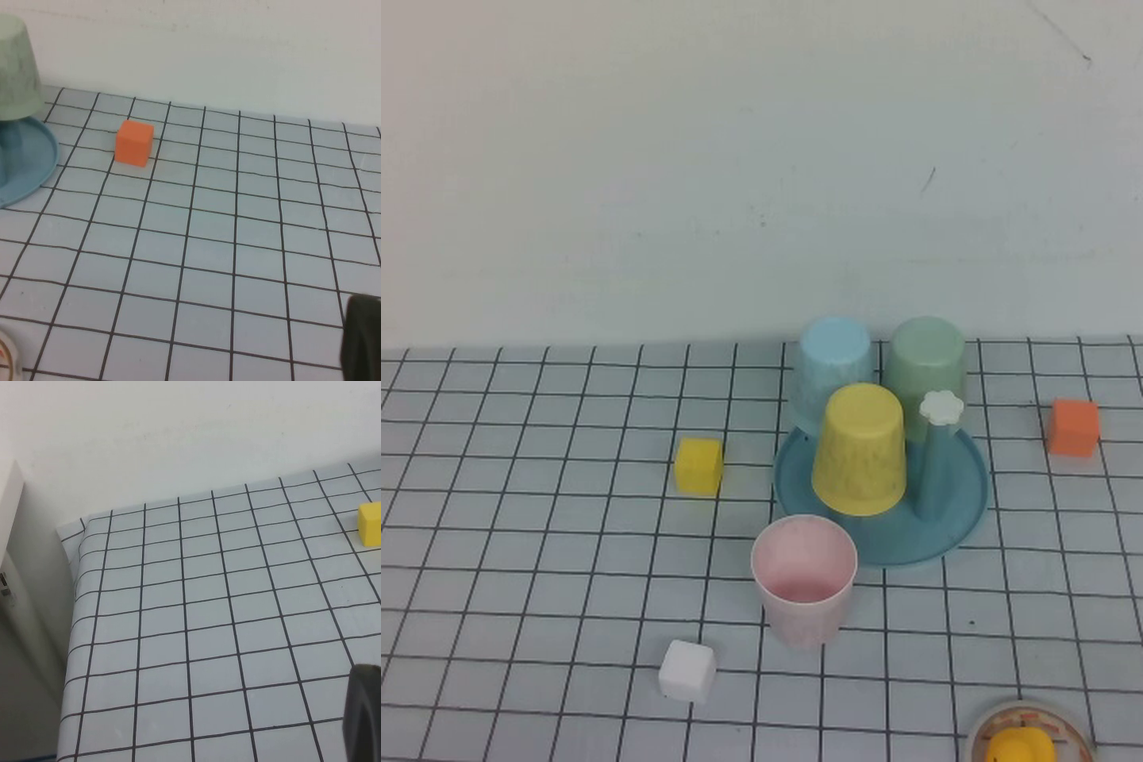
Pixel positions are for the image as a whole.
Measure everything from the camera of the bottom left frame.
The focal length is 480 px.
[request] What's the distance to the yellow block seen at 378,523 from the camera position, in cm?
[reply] 55.0 centimetres
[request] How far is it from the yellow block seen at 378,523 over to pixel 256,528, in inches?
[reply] 6.2 inches
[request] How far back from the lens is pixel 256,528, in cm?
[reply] 64.3 centimetres
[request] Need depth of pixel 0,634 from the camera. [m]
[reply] 0.863 metres
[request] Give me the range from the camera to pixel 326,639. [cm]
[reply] 47.4 centimetres
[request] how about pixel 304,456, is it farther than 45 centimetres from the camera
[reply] Yes
